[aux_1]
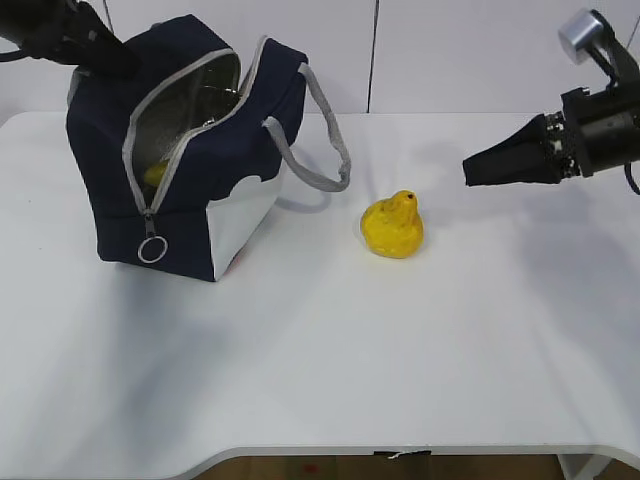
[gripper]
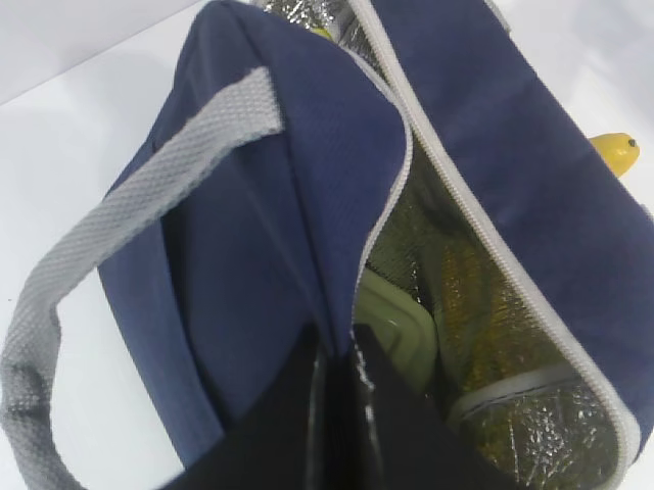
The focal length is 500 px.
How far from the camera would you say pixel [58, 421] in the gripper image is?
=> ~29.0 centimeters
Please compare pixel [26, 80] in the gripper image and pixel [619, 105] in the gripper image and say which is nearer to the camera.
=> pixel [26, 80] in the gripper image
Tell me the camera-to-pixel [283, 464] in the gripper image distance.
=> ~6.5 centimeters
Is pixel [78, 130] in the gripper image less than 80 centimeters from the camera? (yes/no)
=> yes
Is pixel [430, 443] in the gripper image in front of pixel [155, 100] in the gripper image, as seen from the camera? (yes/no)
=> yes
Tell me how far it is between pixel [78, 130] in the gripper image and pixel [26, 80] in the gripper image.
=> ~5.2 centimeters
